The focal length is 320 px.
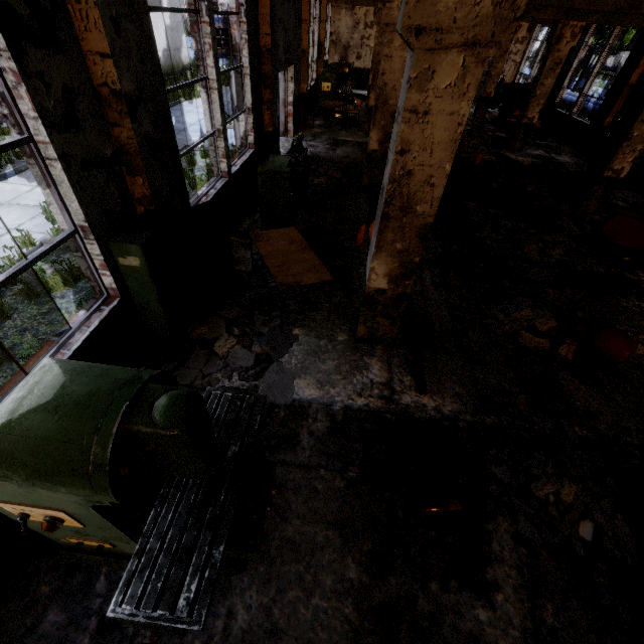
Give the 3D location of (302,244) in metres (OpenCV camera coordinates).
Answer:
(-0.31, -1.24, 5.11)

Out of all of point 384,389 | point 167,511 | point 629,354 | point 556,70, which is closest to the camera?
point 167,511

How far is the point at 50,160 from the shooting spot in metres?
2.61

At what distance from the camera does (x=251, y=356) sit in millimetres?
4398

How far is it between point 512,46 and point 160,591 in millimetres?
28551

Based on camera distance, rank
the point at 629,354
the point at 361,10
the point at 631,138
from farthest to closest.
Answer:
the point at 361,10, the point at 631,138, the point at 629,354

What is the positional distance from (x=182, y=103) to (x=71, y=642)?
1922cm

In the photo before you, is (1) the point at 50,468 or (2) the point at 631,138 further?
(2) the point at 631,138

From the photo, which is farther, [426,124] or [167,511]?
[426,124]

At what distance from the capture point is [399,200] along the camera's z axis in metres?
3.26

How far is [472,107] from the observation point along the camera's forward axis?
20.3 m

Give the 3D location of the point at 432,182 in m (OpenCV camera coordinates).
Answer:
(1.06, -1.35, 3.11)

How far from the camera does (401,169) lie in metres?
3.06

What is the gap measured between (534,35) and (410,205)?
2505 cm

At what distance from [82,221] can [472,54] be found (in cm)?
358

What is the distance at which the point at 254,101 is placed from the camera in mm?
7262

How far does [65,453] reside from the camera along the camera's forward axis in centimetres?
147

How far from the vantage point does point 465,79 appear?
8.39 feet

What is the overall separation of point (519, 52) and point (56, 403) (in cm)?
2838

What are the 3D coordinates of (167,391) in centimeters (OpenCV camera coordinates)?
(-79, 36, 165)

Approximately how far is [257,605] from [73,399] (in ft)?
7.40

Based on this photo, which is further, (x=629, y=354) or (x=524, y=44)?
(x=524, y=44)

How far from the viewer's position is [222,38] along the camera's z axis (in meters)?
28.6
